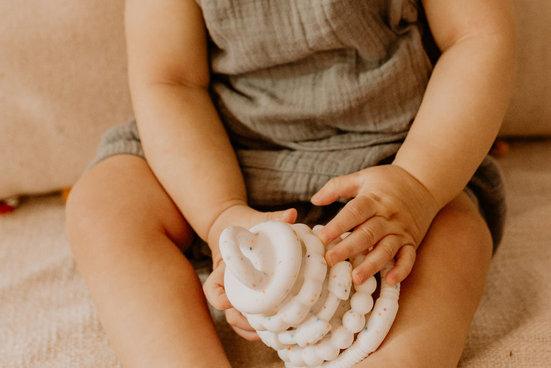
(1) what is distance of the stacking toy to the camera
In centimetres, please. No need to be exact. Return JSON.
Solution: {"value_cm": 45}
